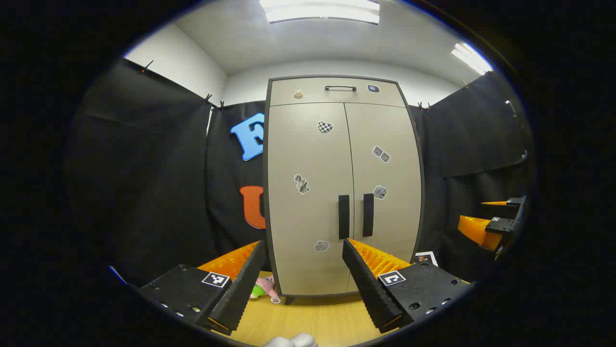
* **depth offset the small toy near x=262, y=286 relative to the shoe cabinet near x=344, y=188:** 19.7 centimeters
* **camera depth of the point at x=236, y=149:** 92.3 centimeters
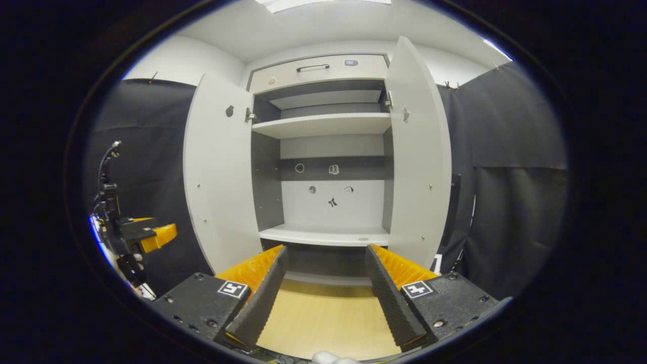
* **depth offset the pale grey shoe cabinet near x=323, y=124 relative to the point at x=449, y=161:** 35.0 centimeters
* **camera depth of the closed drawer near x=318, y=68:** 40.6 centimeters
